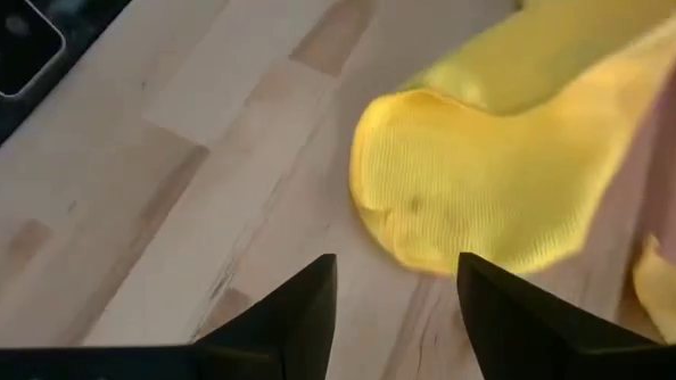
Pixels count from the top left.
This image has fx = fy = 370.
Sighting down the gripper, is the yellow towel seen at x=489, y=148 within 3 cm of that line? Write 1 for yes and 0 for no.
0
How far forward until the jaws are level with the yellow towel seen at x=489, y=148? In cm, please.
About 10.3 cm, forward only.
